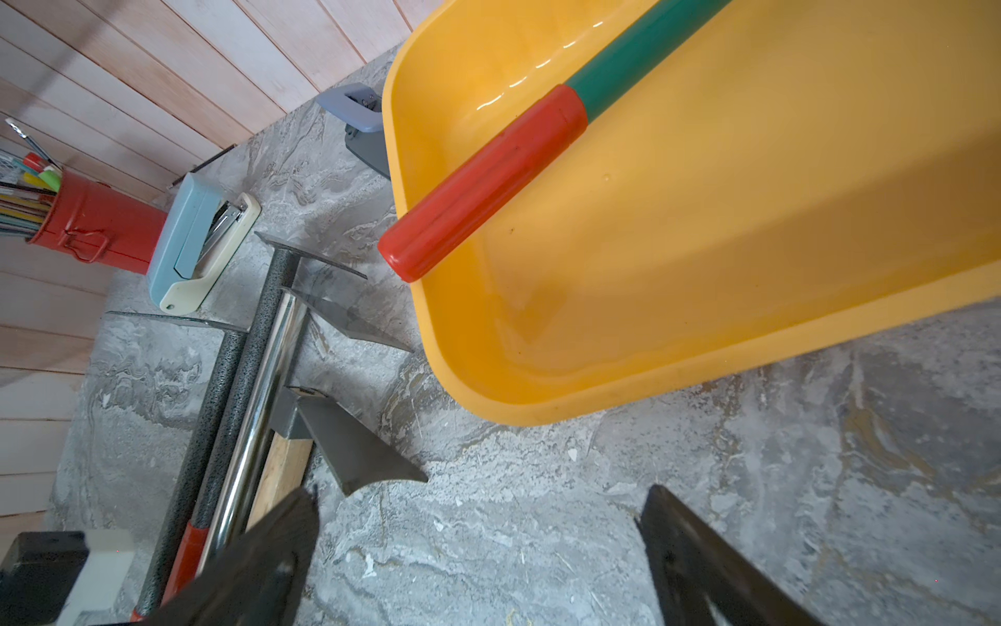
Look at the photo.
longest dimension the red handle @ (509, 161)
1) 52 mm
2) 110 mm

2

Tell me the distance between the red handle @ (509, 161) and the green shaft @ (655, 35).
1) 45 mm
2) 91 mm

2

